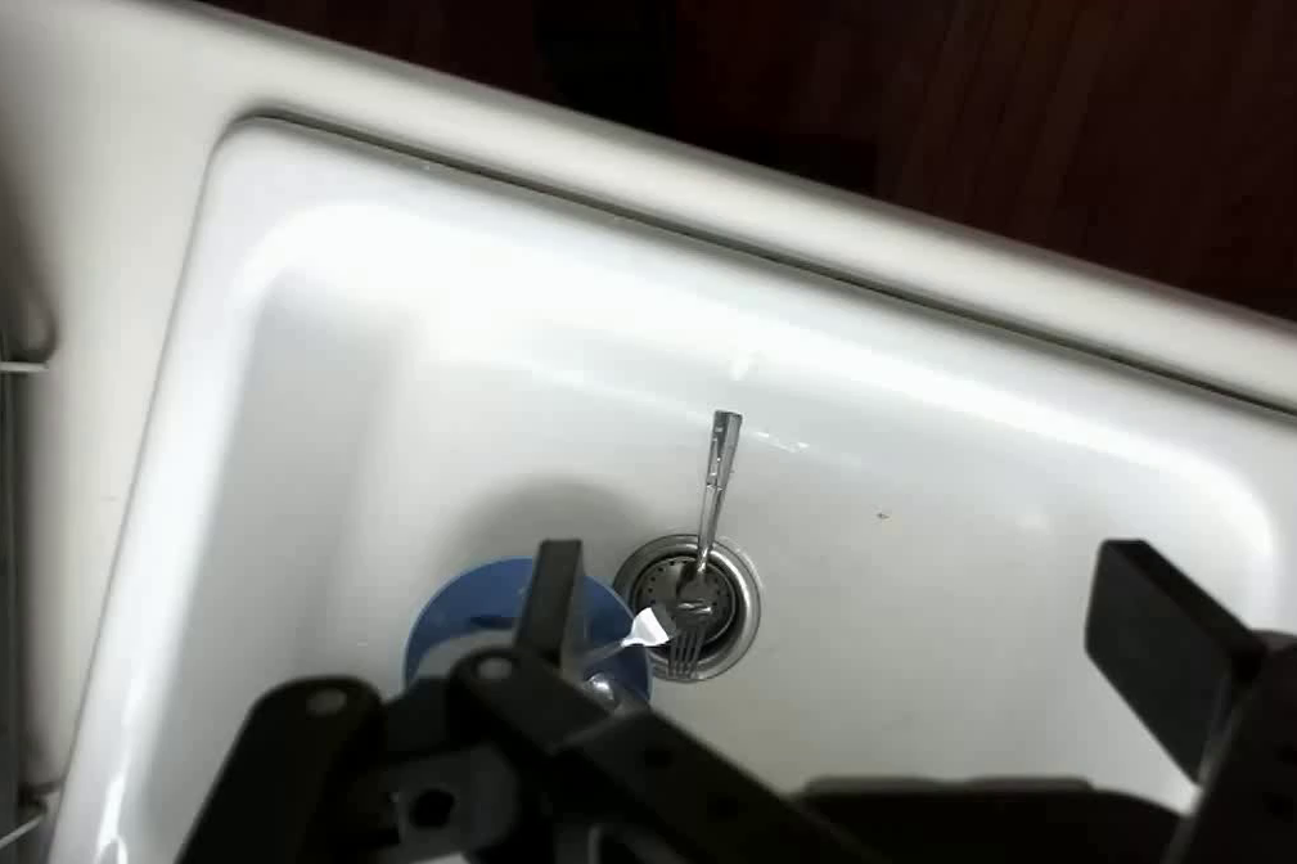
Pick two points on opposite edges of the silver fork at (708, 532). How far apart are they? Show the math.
Actual span ≈ 20.4 cm
Opposite edges: (680, 676), (733, 413)
Span in the image = √((733 − 680)² + (676 − 413)²) = 268 px
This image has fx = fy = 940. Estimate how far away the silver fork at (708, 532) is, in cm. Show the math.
Distance = focal length × actual span ÷ span in the image = 940 × 20.4 ÷ 268 = 71.6 cm
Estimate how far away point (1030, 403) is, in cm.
49.4
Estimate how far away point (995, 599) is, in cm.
68.3
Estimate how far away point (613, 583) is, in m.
0.709
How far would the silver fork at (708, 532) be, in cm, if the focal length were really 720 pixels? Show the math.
Distance = focal length × actual span ÷ span in the image = 720 × 20.4 ÷ 268 = 54.8 cm
